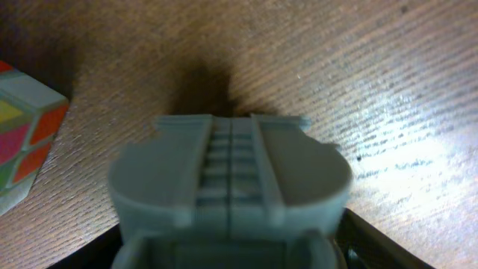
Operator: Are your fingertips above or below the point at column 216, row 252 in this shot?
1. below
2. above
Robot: 2
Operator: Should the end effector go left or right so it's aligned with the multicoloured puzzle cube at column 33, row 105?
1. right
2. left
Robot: 2
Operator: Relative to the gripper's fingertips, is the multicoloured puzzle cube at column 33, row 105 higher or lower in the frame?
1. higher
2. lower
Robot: 1
